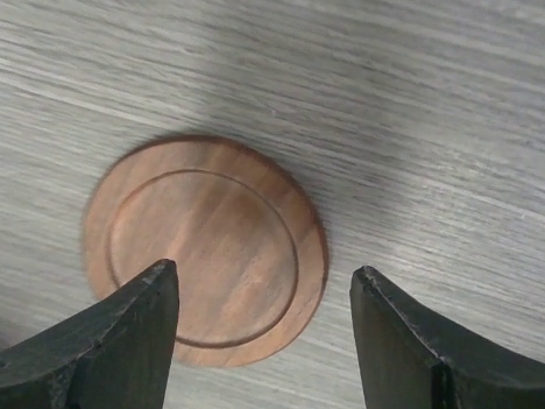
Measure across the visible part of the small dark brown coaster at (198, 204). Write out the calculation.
Physical size ≈ 8.7 cm
Edges: (110, 172), (307, 322)
Size in pixels = sqrt((307 - 110)^2 + (322 - 172)^2) = 248 px
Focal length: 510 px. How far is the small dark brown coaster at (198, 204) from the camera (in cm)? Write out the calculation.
Depth = focal length * physical size / size in pixels = 510 * 8.7 / 248 = 17.9 cm
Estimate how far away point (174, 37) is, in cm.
16.0
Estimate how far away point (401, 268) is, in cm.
17.7
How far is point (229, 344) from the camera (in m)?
0.19
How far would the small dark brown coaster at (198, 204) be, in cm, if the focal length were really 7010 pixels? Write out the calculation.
Depth = focal length * physical size / size in pixels = 7010 * 8.7 / 248 = 245.9 cm
